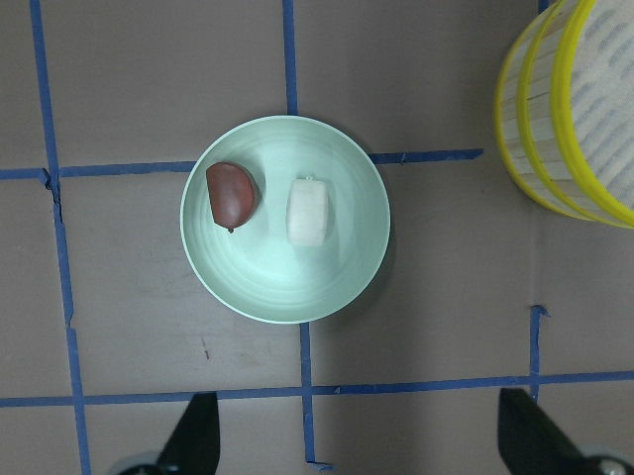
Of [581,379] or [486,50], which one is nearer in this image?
[486,50]

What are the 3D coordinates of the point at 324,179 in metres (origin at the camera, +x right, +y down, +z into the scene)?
(0.005, -0.059, 0.456)

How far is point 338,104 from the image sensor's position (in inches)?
17.75

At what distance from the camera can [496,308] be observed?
47.8 centimetres

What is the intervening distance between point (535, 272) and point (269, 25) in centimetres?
36.3

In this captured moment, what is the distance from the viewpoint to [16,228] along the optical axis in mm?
462

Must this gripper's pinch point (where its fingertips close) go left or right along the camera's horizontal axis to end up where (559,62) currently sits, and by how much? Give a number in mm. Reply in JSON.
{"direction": "right", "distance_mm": 160}

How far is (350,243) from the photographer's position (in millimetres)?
463

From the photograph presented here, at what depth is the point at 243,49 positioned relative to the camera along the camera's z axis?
44.3cm

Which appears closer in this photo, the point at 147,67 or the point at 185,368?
the point at 147,67

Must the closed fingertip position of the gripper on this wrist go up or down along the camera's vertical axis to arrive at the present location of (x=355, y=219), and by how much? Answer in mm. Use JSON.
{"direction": "up", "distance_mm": 78}

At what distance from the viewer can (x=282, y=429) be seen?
0.493 metres

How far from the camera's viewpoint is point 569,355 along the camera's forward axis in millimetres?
486

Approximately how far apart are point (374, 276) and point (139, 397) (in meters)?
0.280

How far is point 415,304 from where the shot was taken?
47.7 centimetres

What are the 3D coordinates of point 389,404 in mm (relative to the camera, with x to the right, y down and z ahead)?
(75, 176, 490)

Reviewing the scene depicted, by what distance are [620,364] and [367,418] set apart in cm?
27.6

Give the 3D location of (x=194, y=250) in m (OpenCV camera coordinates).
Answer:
(-0.121, 0.011, 0.445)

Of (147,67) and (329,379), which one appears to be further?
(329,379)

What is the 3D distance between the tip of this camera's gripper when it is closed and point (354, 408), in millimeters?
353

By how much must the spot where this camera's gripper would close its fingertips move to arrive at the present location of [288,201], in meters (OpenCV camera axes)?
(-0.042, -0.094, 0.280)

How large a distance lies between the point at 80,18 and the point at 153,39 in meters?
0.071

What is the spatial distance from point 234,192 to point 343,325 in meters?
0.178

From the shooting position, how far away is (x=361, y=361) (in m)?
0.484

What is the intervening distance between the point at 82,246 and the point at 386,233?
30.6cm
